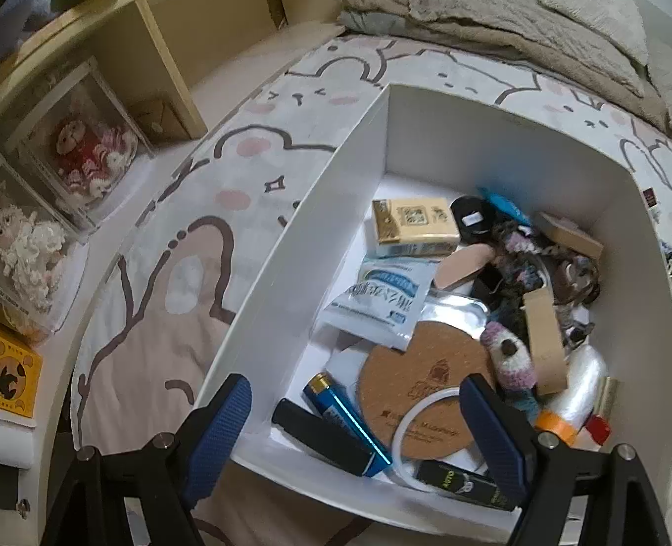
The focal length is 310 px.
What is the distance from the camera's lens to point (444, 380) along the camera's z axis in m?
0.183

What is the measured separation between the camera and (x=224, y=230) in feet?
1.008

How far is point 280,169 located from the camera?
13.79 inches

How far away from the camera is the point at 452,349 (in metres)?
0.190

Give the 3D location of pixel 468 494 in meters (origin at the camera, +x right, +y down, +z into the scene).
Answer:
(0.087, 0.146, 0.148)

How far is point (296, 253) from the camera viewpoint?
0.170m

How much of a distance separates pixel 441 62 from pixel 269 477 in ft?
2.335

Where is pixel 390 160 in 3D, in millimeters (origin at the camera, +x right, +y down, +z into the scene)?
(59, -126, 320)

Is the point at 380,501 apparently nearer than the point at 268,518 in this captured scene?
Yes

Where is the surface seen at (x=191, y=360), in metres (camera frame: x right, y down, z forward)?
(-0.129, 0.075, 0.240)

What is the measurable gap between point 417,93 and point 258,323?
0.243 meters

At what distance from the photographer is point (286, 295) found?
17.4 cm

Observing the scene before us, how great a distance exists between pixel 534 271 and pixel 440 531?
0.233 meters

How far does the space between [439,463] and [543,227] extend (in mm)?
239

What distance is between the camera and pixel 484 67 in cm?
49.5

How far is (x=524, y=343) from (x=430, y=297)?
81mm

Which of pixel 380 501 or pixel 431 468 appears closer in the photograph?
pixel 380 501

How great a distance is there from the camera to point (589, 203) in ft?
0.764

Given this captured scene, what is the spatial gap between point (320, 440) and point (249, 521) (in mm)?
99

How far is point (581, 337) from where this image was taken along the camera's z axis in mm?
203

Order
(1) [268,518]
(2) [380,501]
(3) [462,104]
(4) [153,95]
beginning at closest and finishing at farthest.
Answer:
(2) [380,501] → (1) [268,518] → (3) [462,104] → (4) [153,95]

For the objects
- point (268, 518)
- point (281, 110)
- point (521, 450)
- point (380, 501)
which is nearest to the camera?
point (521, 450)
